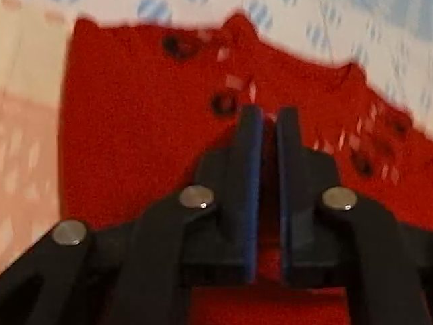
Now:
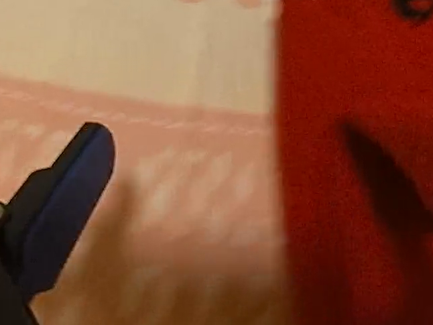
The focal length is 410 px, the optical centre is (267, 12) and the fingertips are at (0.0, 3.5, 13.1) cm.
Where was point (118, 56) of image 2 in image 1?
out of view
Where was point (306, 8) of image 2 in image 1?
[95, 32]
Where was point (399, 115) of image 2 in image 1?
[150, 124]
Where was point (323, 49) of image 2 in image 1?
[102, 67]
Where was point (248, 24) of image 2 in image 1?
[50, 35]
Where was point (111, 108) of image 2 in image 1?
out of view
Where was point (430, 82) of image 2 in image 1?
[181, 107]
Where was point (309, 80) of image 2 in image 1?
[88, 88]
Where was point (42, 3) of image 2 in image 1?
out of view
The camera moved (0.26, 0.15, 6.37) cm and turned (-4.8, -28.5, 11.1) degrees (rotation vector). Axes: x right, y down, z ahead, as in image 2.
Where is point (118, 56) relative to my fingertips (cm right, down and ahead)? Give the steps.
Same point in image 1: out of view, so can't triangulate
Depth by eye ≈ 18.3 cm
Right of the camera ≈ -7.0 cm
Down from the camera ≈ 2.1 cm
From the fingertips = (right, down, depth) - fingertips = (-7.0, 2.1, 18.3) - (0.0, 3.5, 13.1) = (-7.0, -1.4, 5.2) cm
Between the fingers? no
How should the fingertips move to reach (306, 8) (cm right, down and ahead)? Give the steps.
Same point in image 1: (95, 32)
Lens distortion: too large to triangulate
Depth by eye ≈ 20.4 cm
Right of the camera = (x - centre x) × depth / focal length = (306 - 267) × 20.4 / 410 = 1.9 cm
Down from the camera = (y - centre y) × depth / focal length = (8 - 12) × 20.4 / 410 = -0.2 cm
From the fingertips = (right, down, depth) - fingertips = (1.9, -0.2, 20.4) - (0.0, 3.5, 13.1) = (1.9, -3.7, 7.3) cm
Between the fingers? no
